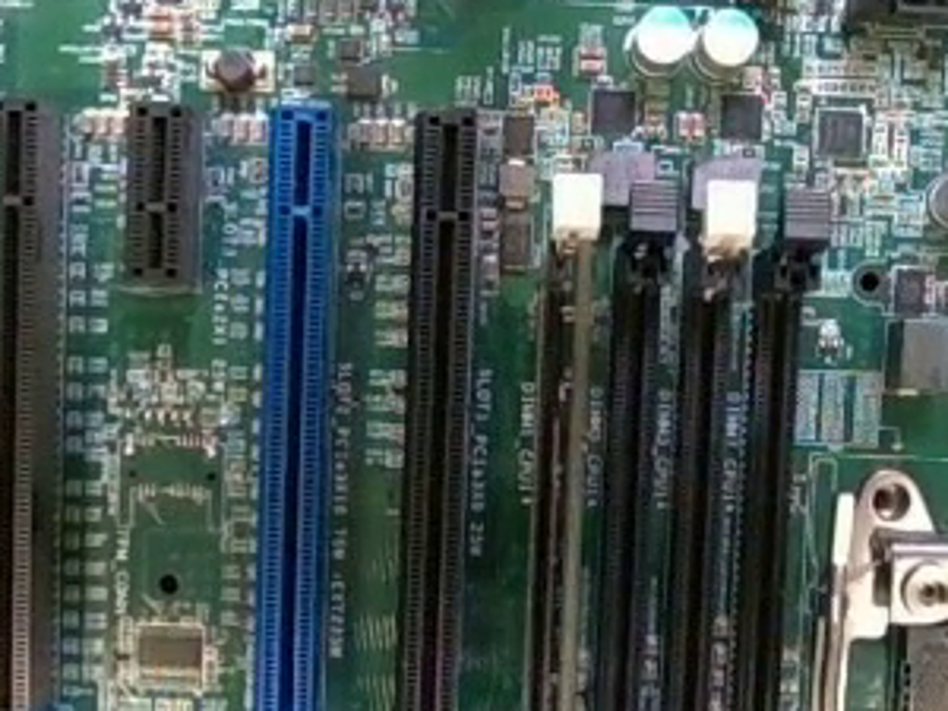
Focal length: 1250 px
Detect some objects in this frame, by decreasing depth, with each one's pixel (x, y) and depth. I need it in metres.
- white plastic connector: [576, 200]; 0.166 m
- white plastic connector: [731, 206]; 0.165 m

